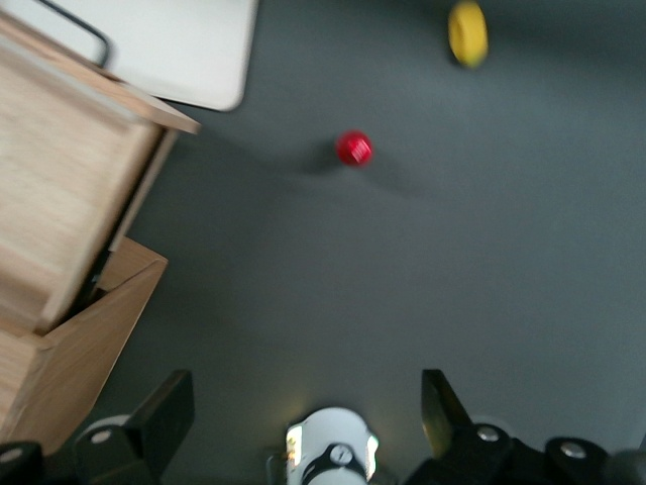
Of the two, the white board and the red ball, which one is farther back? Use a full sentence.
Of the white board and the red ball, the one sitting further away is the white board.
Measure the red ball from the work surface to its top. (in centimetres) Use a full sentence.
The red ball rises 16 cm from the work surface.
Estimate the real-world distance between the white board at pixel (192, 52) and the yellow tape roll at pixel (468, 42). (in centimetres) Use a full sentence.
The white board at pixel (192, 52) and the yellow tape roll at pixel (468, 42) are 43 cm apart.
